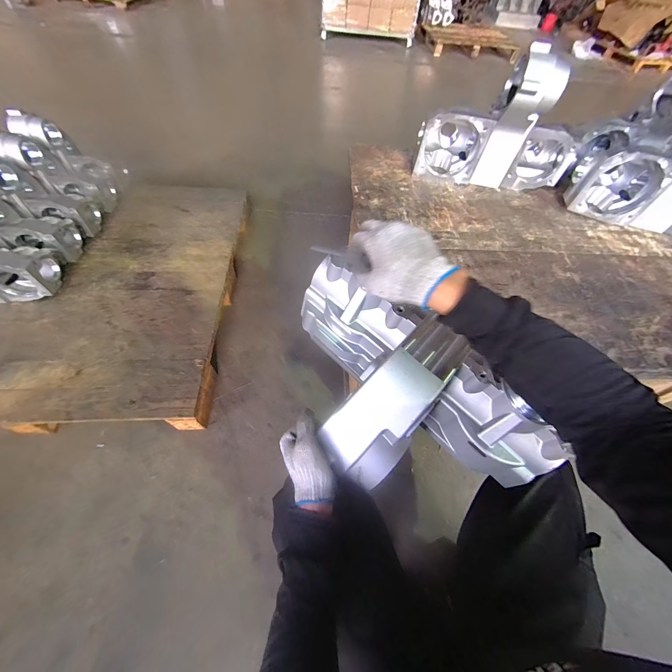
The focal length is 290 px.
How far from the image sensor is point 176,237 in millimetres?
1301

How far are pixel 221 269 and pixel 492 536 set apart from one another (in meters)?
1.213

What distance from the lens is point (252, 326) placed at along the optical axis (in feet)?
4.099

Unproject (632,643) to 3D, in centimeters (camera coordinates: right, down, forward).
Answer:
(74.9, 77.7, 72.9)

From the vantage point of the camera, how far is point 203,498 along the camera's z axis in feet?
2.782

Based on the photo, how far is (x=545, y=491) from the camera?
20.71 inches

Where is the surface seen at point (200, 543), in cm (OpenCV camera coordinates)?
(-37.0, 56.7, 78.9)

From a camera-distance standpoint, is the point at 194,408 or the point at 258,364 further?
the point at 258,364

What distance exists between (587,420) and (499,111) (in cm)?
93.8

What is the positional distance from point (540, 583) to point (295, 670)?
1.583 feet

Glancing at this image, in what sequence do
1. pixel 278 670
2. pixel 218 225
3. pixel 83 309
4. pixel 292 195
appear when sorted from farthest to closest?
pixel 292 195
pixel 218 225
pixel 83 309
pixel 278 670

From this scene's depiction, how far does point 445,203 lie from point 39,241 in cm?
153.6

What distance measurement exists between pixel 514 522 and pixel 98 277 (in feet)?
4.979

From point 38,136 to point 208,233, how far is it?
72.8 centimetres

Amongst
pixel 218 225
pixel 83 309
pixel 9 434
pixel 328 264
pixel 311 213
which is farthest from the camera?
pixel 311 213

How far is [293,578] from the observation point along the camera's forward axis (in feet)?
1.106

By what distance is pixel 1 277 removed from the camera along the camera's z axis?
0.973 metres

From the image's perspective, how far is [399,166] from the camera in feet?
3.422

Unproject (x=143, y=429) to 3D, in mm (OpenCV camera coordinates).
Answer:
(-622, 304, 935)

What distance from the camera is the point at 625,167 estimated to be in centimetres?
92.5

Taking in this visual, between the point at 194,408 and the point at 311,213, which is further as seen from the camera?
the point at 311,213

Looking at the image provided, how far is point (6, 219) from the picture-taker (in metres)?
1.038

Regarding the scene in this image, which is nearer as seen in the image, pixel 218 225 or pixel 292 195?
pixel 218 225
